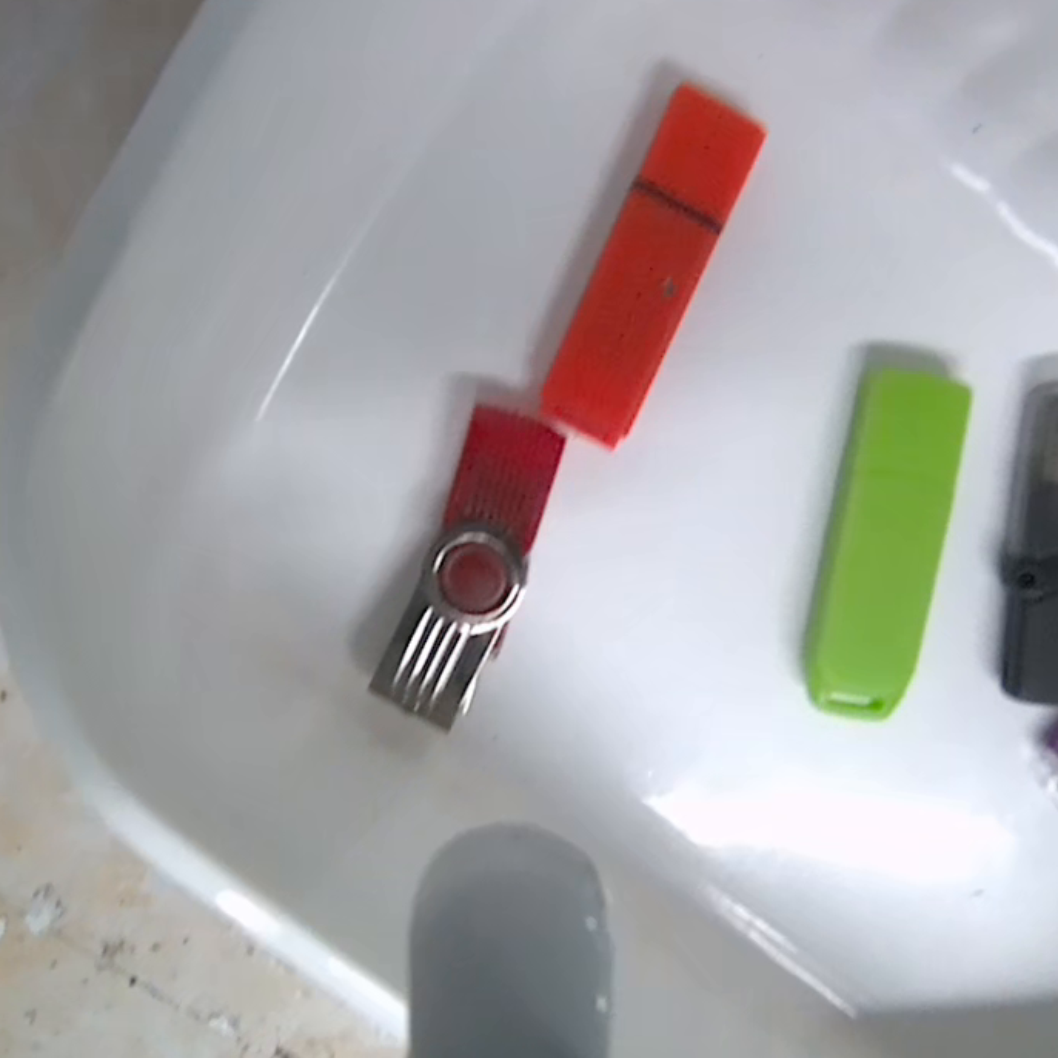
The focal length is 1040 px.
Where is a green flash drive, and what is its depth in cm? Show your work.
Position in the image: (907, 416)
Opposite edges: (829, 531), (939, 555)
Apparent size = sqrt((939 - 829)^2 + (555 - 531)^2) = 113 px
Physical size: about 2.0 cm
Distance = focal length * physical size / apparent size = 1040 * 2.0 / 113 = 18.4 cm
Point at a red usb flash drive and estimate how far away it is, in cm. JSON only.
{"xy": [703, 153], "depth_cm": 17.4}
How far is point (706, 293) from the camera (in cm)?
18.6
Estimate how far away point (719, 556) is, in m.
0.20
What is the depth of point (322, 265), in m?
0.19
